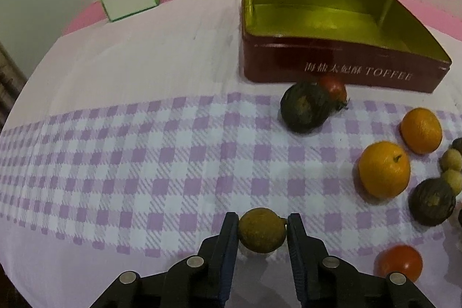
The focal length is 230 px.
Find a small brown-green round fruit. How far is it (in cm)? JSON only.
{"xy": [261, 230], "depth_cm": 10.6}
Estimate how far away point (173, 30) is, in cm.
24.9
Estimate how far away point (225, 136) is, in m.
0.17
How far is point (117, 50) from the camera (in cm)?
23.6
